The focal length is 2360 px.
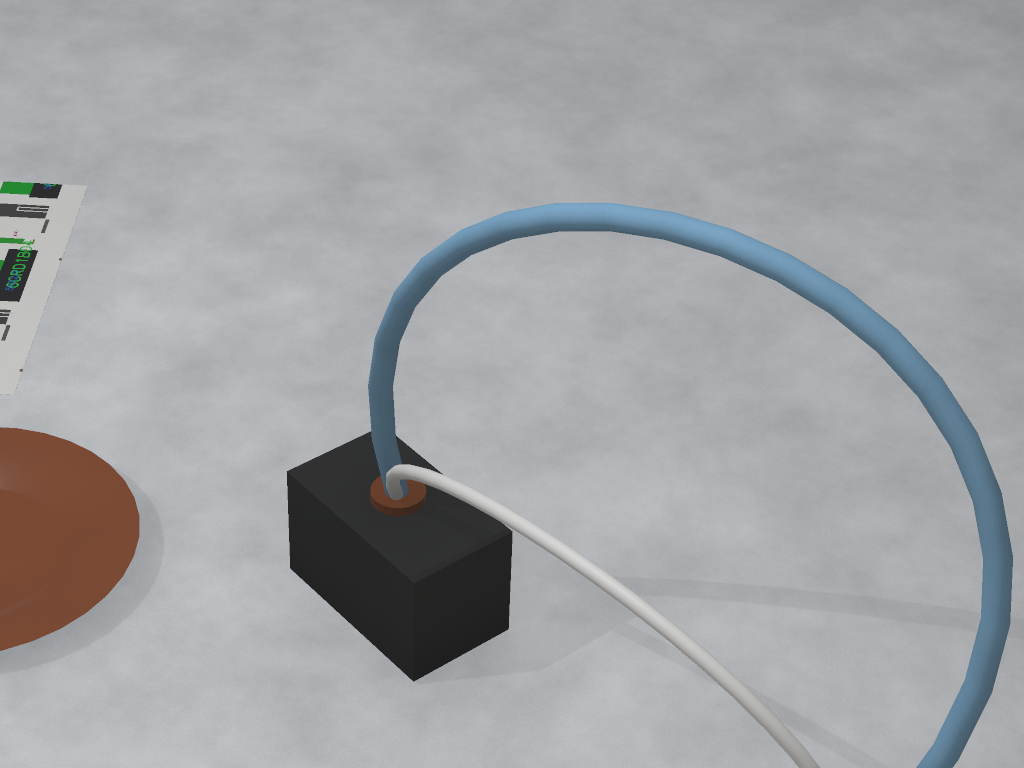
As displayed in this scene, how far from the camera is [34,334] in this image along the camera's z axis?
1.33 meters

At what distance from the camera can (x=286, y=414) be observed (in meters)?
1.28

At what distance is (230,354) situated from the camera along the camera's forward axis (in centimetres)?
132.0

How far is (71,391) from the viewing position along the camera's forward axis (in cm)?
128.9

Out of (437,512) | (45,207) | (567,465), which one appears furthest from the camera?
(45,207)

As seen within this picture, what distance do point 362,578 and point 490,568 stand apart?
0.06 m

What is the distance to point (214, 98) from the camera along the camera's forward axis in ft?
5.05

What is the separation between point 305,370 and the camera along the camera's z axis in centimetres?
131.1

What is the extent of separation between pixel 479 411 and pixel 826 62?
1.490 ft

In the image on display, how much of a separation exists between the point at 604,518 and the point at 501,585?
0.11 m

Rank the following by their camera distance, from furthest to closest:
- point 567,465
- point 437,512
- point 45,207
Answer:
point 45,207 → point 567,465 → point 437,512

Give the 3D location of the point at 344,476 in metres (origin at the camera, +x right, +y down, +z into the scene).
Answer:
(-0.081, 0.045, 1.135)

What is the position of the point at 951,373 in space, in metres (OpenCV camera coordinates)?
(0.248, -0.006, 1.327)

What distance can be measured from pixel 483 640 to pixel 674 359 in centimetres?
25.7

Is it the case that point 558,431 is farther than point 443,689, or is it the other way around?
point 558,431

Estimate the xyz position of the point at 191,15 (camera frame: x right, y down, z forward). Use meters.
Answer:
(-0.221, -0.254, 1.624)

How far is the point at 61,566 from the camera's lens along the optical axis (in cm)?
117.1

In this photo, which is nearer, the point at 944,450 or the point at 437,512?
the point at 437,512

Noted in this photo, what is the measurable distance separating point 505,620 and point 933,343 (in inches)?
13.71

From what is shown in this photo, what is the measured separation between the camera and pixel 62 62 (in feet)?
5.15

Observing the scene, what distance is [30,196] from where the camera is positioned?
1440mm

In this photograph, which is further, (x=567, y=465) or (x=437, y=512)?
(x=567, y=465)

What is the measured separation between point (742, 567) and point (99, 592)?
32.1 cm
